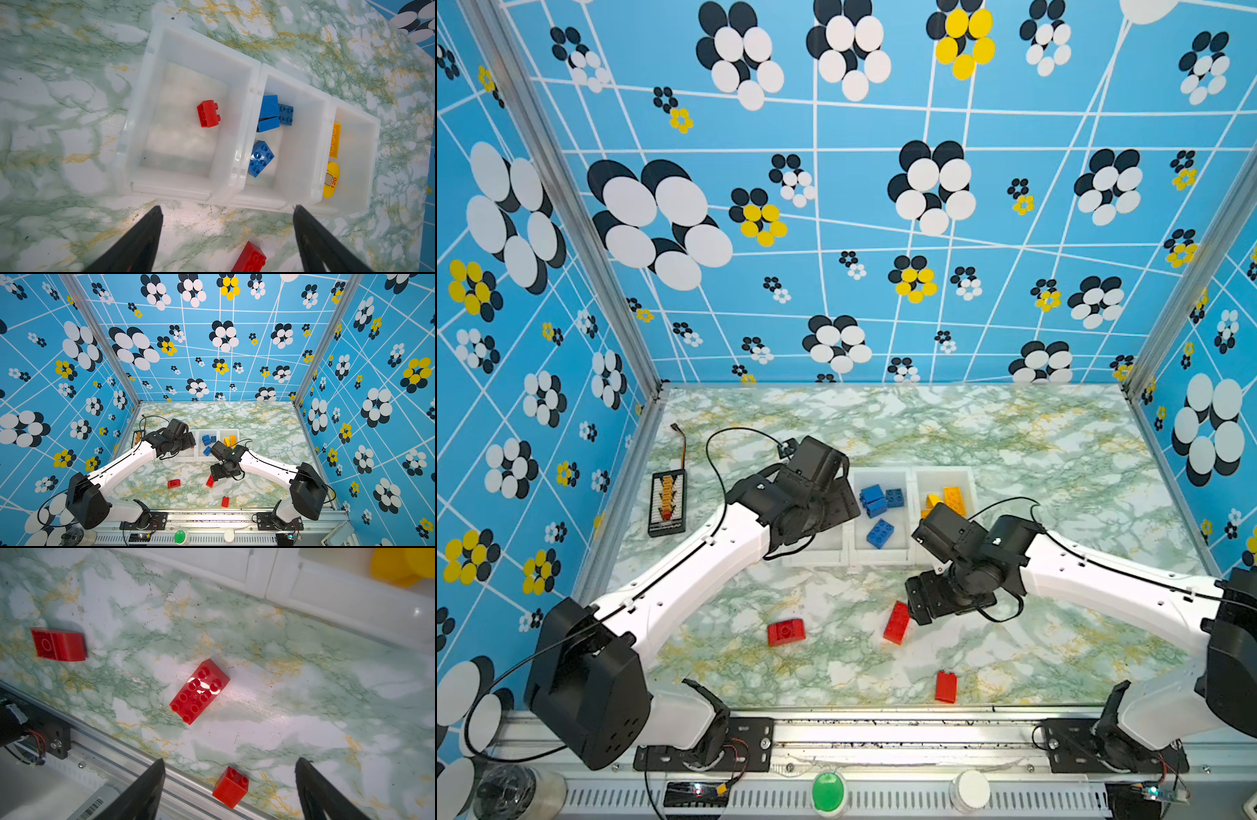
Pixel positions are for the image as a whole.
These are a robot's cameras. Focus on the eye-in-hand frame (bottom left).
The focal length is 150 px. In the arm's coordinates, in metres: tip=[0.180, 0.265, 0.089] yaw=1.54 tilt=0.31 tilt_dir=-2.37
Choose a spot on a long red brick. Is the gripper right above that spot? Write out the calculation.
Long red brick: pixel (199, 694)
Going straight down, the gripper lands at: (243, 709)
Gap right in the image ≈ -0.044 m
Gap up in the image ≈ 0.020 m
Image right, in the arm's axes = (cos(yaw), sin(yaw)) = (cos(1.54), sin(1.54)) = (0.031, 1.000)
Image up, in the arm's axes = (-sin(yaw), cos(yaw)) = (-1.000, 0.031)
Move = gap right × image right + gap up × image up = -0.044 × (0.031, 1.000) + 0.020 × (-1.000, 0.031) = (-0.021, -0.043) m
New position = tip + move = (0.180, 0.265) + (-0.021, -0.043) = (0.159, 0.222) m
Distance to move = √((-0.021)² + (-0.043)²) = 0.048 m
Lined up (within 0.02 m)? 0.048 ≥ 0.02, so no
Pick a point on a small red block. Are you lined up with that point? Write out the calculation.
Small red block: pixel (230, 787)
Going straight down, the gripper lands at: (243, 709)
Gap right in the image ≈ -0.012 m
Gap up in the image ≈ -0.091 m
Image right, in the arm's axes = (cos(yaw), sin(yaw)) = (cos(1.54), sin(1.54)) = (0.031, 1.000)
Image up, in the arm's axes = (-sin(yaw), cos(yaw)) = (-1.000, 0.031)
Move = gap right × image right + gap up × image up = -0.012 × (0.031, 1.000) + (-0.091) × (-1.000, 0.031) = (0.091, -0.015) m
New position = tip + move = (0.180, 0.265) + (0.091, -0.015) = (0.271, 0.250) m
Distance to move = √(0.091² + (-0.015)²) = 0.092 m
Lined up (within 0.02 m)? 0.092 ≥ 0.02, so no
